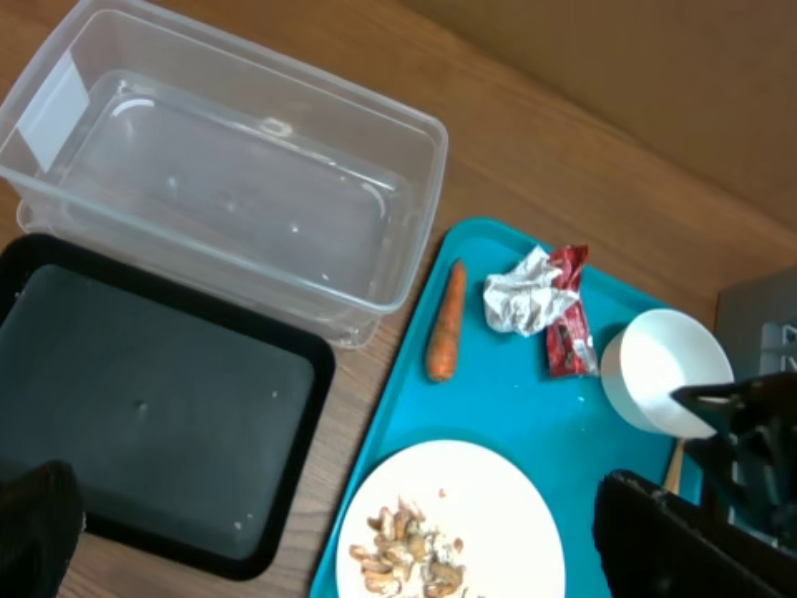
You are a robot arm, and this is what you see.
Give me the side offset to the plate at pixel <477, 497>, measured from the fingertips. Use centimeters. Right 11.5 cm.
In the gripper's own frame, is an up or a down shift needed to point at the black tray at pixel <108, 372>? Down.
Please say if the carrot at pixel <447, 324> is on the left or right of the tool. Right.
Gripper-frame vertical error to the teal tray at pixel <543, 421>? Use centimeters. Down 24.5 cm.
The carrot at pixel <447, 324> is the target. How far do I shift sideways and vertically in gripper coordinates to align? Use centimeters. Right 9.5 cm, then down 16.0 cm.
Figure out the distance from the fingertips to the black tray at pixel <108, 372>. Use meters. ~0.378 m.
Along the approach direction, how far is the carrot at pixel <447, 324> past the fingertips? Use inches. ~14.0 in.
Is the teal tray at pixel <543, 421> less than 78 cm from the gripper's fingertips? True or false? True.
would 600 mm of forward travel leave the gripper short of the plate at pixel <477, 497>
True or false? False.
